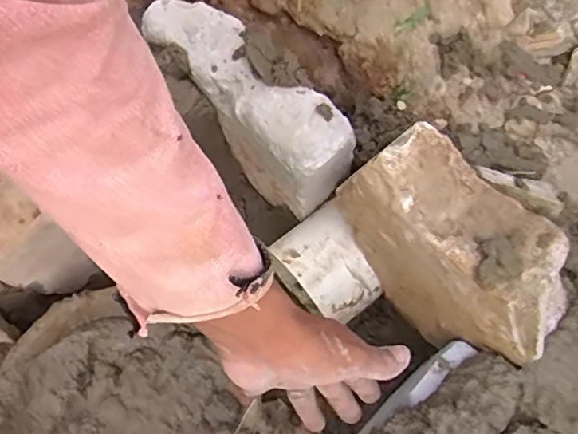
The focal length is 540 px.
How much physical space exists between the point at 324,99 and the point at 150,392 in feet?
1.118

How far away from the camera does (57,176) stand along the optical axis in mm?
220

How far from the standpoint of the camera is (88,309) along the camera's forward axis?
558 millimetres

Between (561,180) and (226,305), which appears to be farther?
(561,180)

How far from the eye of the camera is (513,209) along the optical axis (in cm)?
42.5

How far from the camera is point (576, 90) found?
532mm

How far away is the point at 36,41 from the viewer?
0.188m

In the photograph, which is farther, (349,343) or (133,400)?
(133,400)

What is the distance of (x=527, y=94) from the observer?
0.537m

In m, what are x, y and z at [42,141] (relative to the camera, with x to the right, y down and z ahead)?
(-0.097, -0.030, 0.211)

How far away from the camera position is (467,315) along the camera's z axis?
1.445ft

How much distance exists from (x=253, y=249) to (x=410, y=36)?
1.108 ft

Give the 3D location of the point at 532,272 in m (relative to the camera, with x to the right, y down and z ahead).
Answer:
(0.178, 0.040, 0.391)

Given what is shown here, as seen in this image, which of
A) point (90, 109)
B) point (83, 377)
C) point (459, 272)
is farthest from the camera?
point (83, 377)

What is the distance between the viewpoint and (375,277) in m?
0.543

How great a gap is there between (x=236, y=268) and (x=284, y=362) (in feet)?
0.256

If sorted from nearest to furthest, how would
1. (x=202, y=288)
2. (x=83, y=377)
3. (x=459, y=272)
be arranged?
(x=202, y=288) < (x=459, y=272) < (x=83, y=377)

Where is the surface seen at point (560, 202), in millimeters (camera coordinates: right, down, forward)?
(230, -12, 455)

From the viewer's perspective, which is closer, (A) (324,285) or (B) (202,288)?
(B) (202,288)

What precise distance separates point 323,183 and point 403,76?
139mm

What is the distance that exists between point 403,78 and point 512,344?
28.5 centimetres

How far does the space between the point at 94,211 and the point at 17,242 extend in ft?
1.000

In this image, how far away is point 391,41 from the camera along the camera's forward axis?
54.0 centimetres
